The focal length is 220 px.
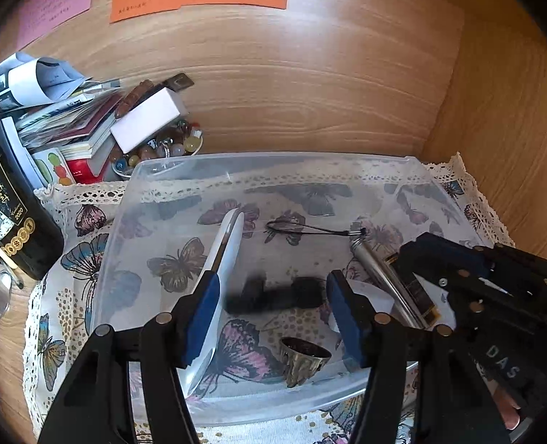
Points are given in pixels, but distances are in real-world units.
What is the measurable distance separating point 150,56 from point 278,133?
203 millimetres

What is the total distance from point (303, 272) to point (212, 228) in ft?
0.30

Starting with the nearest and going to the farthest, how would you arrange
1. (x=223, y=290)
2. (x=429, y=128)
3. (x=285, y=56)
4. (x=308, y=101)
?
(x=223, y=290) < (x=285, y=56) < (x=308, y=101) < (x=429, y=128)

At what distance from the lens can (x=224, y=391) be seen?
0.357 feet

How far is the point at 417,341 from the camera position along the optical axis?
0.06m

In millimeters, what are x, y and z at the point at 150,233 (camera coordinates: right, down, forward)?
(-114, 11, 184)

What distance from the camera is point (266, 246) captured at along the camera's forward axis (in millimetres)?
191

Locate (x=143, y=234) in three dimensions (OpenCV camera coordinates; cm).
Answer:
(-12.0, 1.2, 18.1)

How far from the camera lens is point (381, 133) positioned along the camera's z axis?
0.33 metres

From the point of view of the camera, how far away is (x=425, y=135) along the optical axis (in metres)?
0.34

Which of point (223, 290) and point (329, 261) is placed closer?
point (223, 290)

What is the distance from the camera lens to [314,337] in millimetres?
142

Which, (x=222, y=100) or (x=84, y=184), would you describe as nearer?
(x=84, y=184)

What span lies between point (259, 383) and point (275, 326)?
1.72 inches

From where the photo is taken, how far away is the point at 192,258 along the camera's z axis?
6.86 inches

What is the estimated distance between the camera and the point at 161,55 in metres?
0.18

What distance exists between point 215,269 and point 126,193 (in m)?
0.08

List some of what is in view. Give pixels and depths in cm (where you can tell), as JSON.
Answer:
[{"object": "clear plastic bin", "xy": [157, 173]}, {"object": "white flat gadget", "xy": [230, 238], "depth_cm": 15.4}, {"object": "brass ring", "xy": [303, 357]}, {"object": "silver metal cylinder", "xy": [378, 270], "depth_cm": 17.4}, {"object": "white box", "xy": [146, 118], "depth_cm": 17.0}, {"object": "dark wine bottle", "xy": [9, 216]}]
